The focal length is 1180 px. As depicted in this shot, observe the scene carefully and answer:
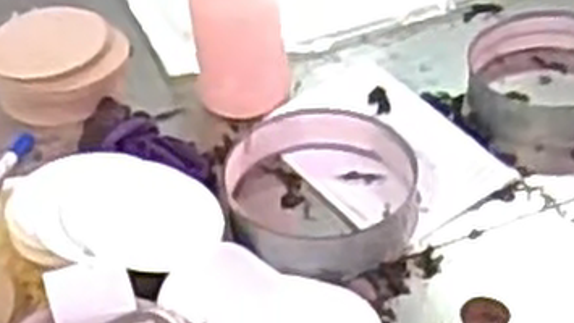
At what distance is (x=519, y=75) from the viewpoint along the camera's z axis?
1.32m

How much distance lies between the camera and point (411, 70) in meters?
1.34

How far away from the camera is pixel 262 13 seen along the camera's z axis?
4.122ft

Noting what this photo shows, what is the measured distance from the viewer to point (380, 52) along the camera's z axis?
1.35 m

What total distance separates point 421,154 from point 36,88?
420mm

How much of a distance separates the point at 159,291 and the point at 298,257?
138 millimetres

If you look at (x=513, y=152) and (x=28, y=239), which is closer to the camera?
(x=28, y=239)

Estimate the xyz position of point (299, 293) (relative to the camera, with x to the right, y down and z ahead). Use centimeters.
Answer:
(1.1, 11.9, 107.8)

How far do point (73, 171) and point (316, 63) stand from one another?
0.32 meters

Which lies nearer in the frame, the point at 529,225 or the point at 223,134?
the point at 529,225

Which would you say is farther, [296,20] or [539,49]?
[296,20]

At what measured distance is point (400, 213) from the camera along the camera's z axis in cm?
112.1

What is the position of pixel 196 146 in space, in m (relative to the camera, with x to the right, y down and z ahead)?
(-0.096, -0.016, 1.250)

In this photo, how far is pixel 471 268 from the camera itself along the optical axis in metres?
1.10

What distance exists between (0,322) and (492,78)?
609 millimetres

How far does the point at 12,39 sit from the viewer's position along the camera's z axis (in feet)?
4.23

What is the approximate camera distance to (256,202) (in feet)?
3.83

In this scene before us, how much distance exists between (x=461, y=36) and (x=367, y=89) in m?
0.15

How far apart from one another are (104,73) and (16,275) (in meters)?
0.29

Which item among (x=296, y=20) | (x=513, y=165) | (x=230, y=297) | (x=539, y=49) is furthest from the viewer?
(x=296, y=20)

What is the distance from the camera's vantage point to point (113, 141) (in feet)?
3.98

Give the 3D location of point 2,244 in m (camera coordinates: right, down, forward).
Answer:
(-0.272, 0.080, 1.119)

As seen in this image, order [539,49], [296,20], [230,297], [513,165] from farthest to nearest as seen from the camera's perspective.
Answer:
[296,20]
[539,49]
[513,165]
[230,297]
